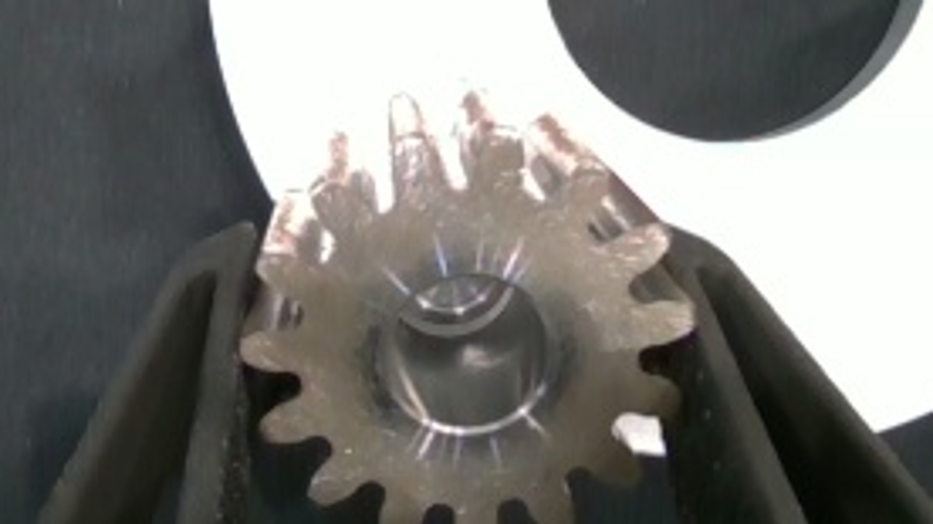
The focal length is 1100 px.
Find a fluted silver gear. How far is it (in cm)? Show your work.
Location: (468, 305)
Edges: (424, 516), (512, 130)
Span in the image = sqrt((512 - 424)**2 + (516 - 130)**2) = 396 px
Real span ~ 3.8 cm
Distance from the camera = focal length * real span / span in the image = 1100 * 3.8 / 396 = 10.6 cm
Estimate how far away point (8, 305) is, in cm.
15.8
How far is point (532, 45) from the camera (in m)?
0.144
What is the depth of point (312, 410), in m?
0.104
